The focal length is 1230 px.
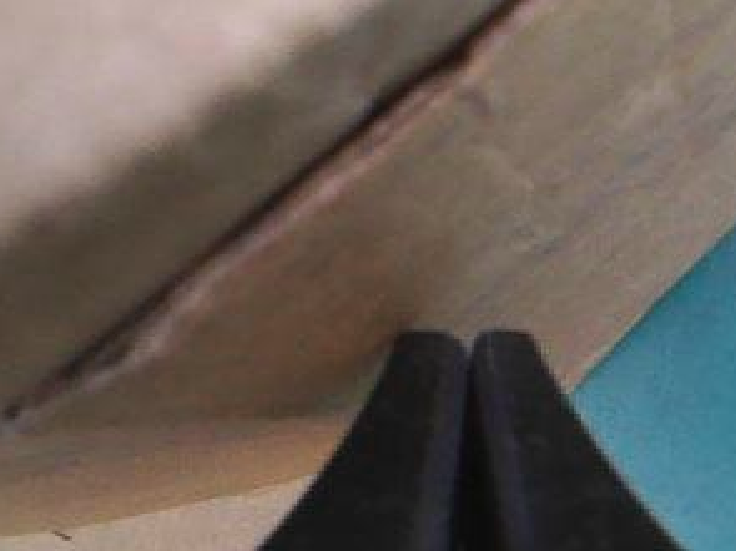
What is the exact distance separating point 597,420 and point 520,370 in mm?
163

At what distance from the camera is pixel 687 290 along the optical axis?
0.856ft

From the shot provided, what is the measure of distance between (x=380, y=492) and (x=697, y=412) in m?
0.184

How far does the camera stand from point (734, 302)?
0.258 meters

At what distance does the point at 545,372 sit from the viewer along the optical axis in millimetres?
110

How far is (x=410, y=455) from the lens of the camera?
96 mm

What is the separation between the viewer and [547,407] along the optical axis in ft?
0.338

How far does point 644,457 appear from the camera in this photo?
10.41 inches

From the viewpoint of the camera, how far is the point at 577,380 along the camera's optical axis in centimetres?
25.8

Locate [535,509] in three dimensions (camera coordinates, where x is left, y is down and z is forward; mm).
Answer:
(-12, 16, 89)

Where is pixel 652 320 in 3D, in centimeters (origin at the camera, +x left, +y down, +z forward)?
(-6.1, 1.0, 26.3)

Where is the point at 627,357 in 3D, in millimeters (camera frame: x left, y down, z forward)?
(-55, 18, 265)

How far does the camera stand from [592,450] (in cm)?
9.7

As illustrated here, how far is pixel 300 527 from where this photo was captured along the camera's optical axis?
87mm
